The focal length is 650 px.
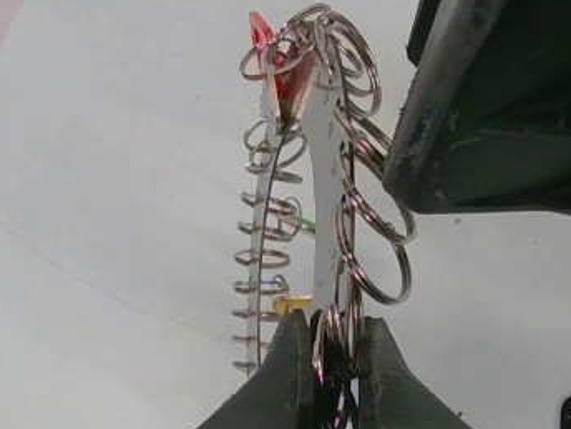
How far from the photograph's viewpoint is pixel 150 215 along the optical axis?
1.586ft

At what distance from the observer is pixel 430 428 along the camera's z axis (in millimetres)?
80

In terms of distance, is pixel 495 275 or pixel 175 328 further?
pixel 175 328

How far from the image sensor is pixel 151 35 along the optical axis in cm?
53.1

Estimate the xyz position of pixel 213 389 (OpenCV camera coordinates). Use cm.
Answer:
(-4.6, 11.3, 41.8)

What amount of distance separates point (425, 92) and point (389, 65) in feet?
1.142

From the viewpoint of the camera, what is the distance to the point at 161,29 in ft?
1.731

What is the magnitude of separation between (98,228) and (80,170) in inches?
2.18

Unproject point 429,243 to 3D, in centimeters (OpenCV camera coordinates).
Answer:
(8.5, 1.7, 37.6)

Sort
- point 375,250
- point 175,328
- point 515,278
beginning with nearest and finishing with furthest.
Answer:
point 515,278, point 375,250, point 175,328

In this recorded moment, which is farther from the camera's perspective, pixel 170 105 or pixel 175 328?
pixel 170 105

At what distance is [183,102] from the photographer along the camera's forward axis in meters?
0.497

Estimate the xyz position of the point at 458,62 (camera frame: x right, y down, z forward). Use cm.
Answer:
(2.1, -1.8, 7.7)

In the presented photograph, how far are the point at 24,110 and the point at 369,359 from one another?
0.537 meters

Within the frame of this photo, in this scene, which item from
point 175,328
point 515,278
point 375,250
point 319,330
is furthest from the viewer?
point 175,328

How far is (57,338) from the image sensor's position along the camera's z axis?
1.618 feet

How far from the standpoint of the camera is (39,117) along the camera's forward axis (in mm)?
568

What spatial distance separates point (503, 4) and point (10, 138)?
0.572 meters

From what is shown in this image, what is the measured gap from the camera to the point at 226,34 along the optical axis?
495mm

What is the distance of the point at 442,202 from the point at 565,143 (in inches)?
1.03

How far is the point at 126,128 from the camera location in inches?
20.36

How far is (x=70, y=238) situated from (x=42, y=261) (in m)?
0.031

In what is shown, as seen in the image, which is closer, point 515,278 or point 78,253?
point 515,278
